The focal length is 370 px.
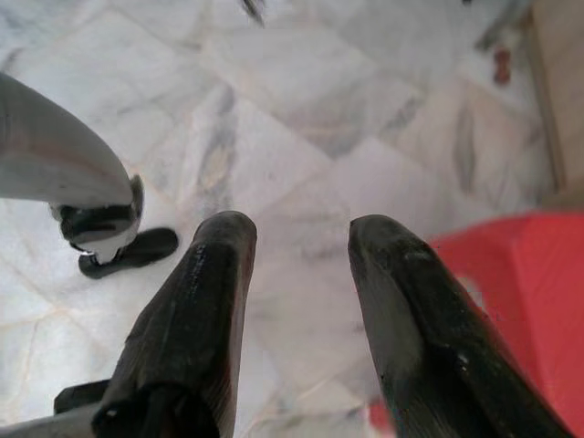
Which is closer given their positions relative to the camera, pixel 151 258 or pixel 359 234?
pixel 359 234

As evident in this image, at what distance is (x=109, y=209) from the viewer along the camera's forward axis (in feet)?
1.336

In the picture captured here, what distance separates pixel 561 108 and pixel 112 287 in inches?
42.27

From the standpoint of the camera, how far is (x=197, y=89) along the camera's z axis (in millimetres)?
912

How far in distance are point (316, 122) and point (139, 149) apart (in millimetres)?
422

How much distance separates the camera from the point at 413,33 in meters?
1.021

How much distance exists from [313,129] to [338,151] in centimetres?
8.4

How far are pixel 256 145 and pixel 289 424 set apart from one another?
593 millimetres

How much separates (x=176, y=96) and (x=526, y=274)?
0.823m

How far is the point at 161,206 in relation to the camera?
2.645 ft

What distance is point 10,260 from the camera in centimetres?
74.8

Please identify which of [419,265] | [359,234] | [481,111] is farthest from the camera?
[481,111]

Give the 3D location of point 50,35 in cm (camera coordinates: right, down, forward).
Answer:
(-61.3, -45.8, 93.5)

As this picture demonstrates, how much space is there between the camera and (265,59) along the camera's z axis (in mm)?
956

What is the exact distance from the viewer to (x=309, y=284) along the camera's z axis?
0.777 metres

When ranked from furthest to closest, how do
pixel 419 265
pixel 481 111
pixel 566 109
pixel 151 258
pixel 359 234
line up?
pixel 481 111 → pixel 566 109 → pixel 151 258 → pixel 359 234 → pixel 419 265

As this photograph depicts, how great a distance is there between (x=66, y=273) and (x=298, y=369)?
0.507 m

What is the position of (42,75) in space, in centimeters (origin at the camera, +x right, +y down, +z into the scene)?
(-60.7, -34.1, 89.4)

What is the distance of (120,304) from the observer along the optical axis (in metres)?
0.731

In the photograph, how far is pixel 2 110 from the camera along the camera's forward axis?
9.86 inches

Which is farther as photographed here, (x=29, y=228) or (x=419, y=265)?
(x=29, y=228)

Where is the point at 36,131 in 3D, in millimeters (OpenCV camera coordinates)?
(-194, -64, 280)
